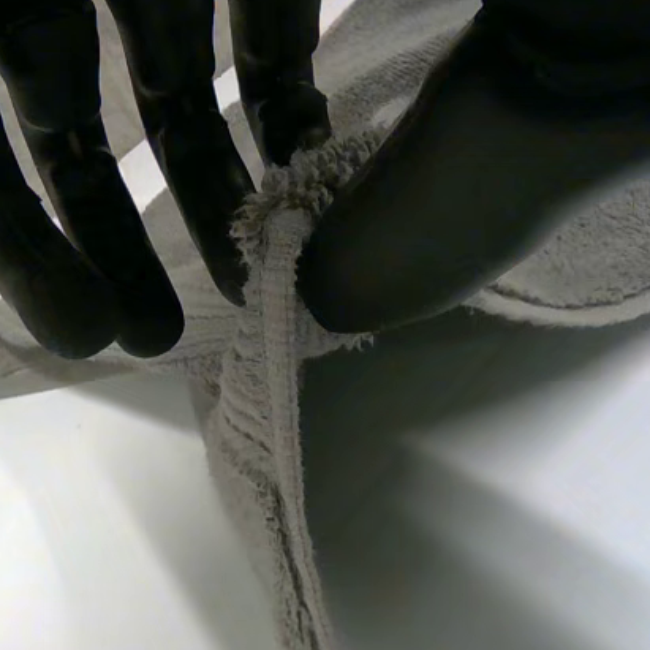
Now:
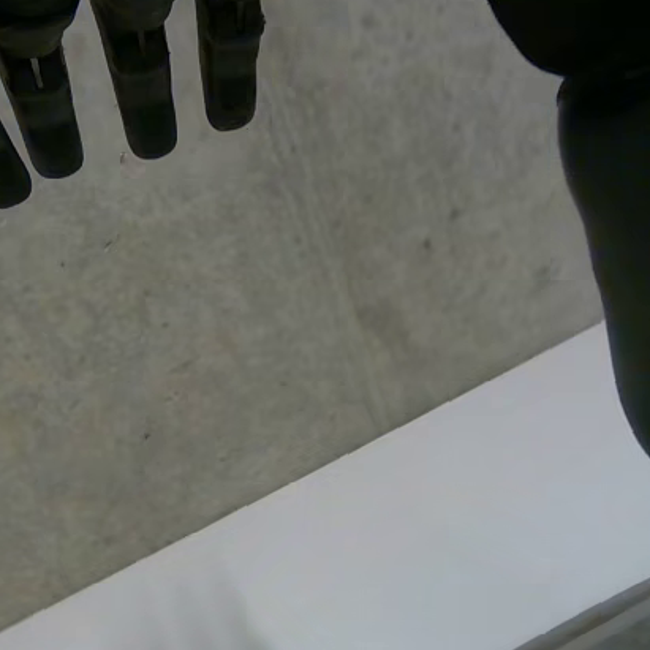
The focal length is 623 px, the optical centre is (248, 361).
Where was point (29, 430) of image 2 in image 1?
out of view
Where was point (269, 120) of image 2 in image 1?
out of view
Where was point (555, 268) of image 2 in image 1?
out of view
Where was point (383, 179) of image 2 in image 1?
out of view
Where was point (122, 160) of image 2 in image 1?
out of view
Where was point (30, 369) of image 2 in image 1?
out of view
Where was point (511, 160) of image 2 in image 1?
out of view
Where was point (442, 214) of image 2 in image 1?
out of view
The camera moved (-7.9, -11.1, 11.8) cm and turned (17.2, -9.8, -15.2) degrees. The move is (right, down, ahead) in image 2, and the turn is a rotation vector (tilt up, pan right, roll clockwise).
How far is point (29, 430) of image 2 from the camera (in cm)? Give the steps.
In image 1: out of view, so can't triangulate
Estimated depth ≈ 50.9 cm
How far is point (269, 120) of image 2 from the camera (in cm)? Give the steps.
In image 1: out of view, so can't triangulate
Estimated depth ≈ 52.4 cm
